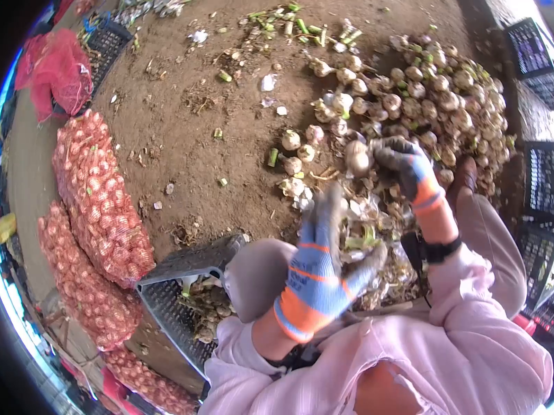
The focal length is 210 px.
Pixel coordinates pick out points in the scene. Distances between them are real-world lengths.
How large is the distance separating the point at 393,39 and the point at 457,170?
479 millimetres

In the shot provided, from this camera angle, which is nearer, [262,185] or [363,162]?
[363,162]

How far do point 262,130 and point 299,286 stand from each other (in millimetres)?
479

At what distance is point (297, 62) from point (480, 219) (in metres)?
0.675

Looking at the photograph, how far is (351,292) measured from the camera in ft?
0.601

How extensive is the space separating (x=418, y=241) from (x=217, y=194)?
0.536m

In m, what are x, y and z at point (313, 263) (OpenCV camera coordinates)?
(0.033, 0.053, 0.193)

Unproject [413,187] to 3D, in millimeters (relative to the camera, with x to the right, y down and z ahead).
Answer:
(193, -29, 255)

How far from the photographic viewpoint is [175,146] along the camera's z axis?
0.597 m

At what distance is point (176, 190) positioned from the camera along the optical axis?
0.639 metres

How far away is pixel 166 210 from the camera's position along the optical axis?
65.3cm

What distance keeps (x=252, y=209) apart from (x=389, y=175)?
40.8 cm

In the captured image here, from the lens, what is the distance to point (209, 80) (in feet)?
1.808

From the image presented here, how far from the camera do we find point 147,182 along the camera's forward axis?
63.8 cm

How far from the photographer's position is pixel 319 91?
22.47 inches

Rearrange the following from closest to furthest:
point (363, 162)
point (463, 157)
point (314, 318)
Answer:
point (314, 318) < point (363, 162) < point (463, 157)

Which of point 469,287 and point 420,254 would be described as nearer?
point 469,287

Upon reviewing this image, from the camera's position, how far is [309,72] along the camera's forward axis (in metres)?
0.539

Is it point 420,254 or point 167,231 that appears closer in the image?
point 420,254

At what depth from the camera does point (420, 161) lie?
240 mm

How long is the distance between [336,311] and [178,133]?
2.095ft

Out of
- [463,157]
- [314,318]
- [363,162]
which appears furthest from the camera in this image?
[463,157]

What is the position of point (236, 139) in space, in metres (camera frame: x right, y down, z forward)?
(-0.120, -0.193, 0.578)
